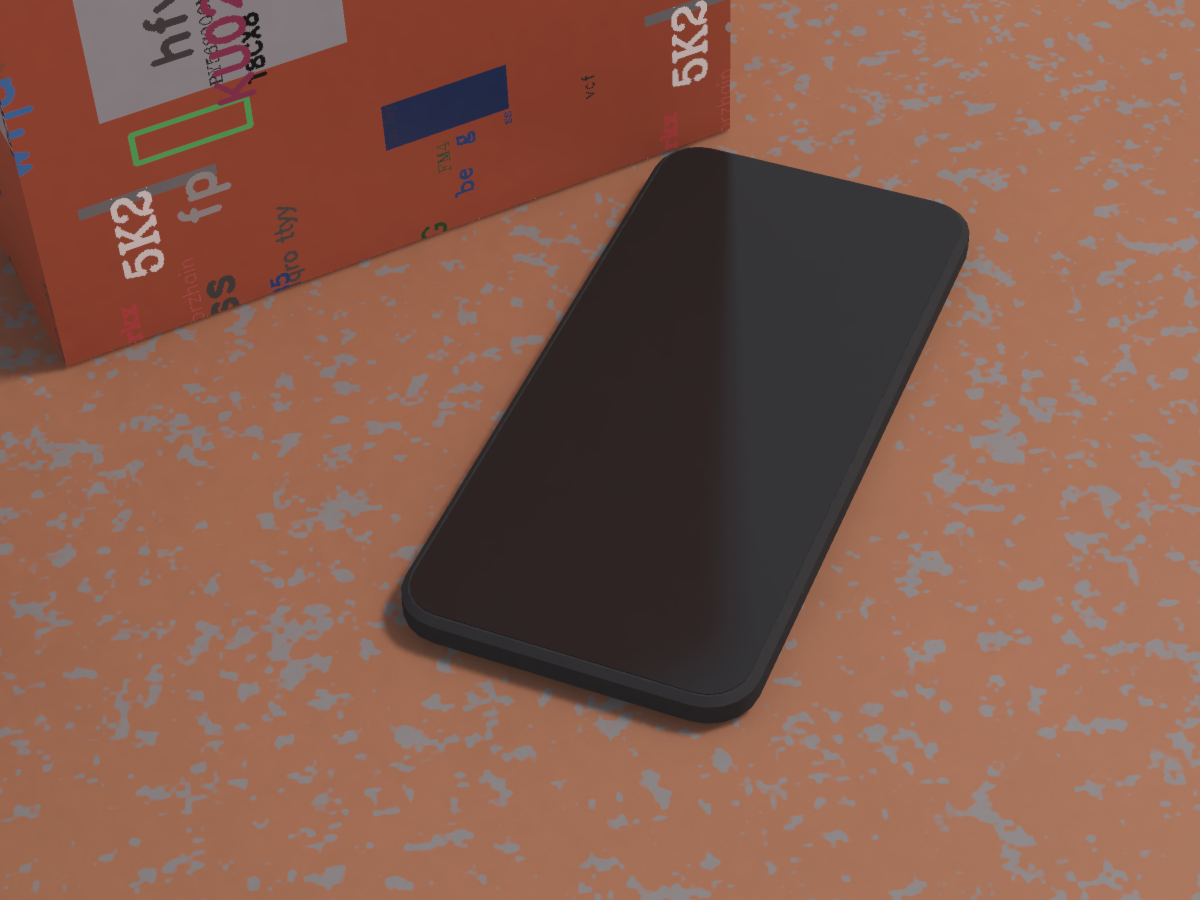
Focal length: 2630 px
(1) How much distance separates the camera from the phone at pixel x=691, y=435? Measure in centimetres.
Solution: That's 56.0cm.
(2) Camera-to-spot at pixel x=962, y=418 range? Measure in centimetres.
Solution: Around 57.3cm.
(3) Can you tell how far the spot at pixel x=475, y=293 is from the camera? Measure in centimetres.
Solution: It's about 60.6cm away.
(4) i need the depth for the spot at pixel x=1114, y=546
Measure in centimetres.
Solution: That's 54.6cm.
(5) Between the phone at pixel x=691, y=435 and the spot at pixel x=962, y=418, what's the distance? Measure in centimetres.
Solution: About 6.1cm apart.
